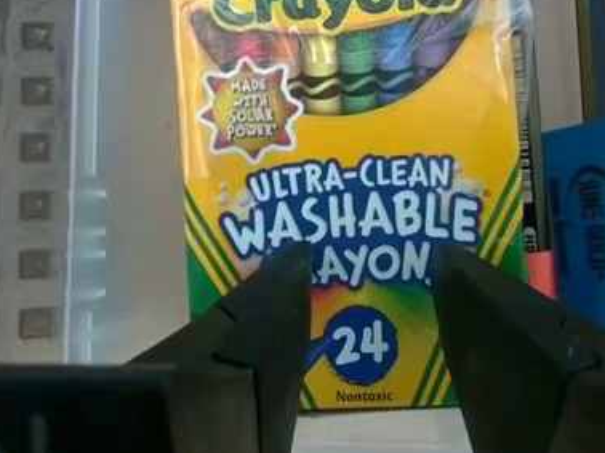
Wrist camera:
1. Sweeping your eyes across from the left edge, would the blue eraser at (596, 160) be seen before or after the midpoint?
after
2. Is a leftward sweep from the image centre the one that risks meeting the blue eraser?
no
